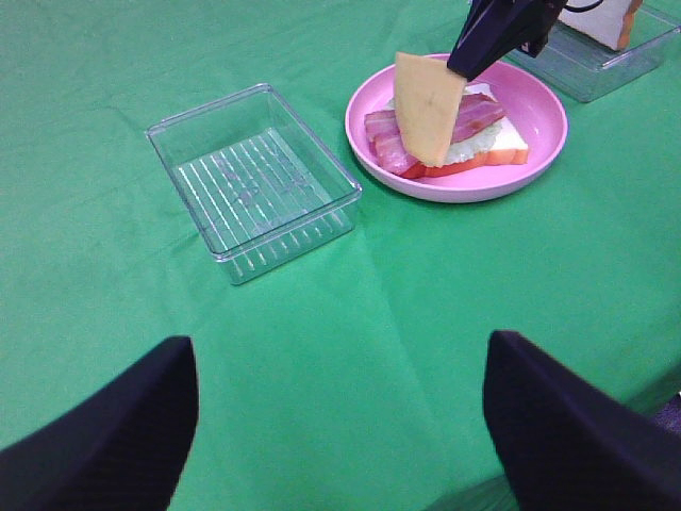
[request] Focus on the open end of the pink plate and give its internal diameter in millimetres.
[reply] about 201 mm
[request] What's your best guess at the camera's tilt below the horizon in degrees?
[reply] about 52 deg
